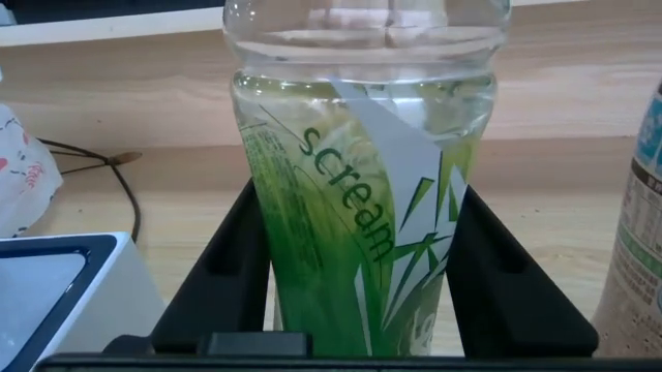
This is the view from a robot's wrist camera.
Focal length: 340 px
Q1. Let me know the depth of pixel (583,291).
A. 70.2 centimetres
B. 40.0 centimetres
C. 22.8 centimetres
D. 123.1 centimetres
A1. C.

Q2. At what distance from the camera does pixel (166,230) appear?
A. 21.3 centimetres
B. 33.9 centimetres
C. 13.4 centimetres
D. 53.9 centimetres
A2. B.

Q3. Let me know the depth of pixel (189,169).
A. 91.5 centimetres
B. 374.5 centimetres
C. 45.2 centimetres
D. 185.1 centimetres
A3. C.

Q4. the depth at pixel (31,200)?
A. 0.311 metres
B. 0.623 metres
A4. A.

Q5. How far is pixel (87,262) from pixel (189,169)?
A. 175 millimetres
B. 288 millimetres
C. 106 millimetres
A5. B.

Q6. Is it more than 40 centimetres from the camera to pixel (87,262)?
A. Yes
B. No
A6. B.

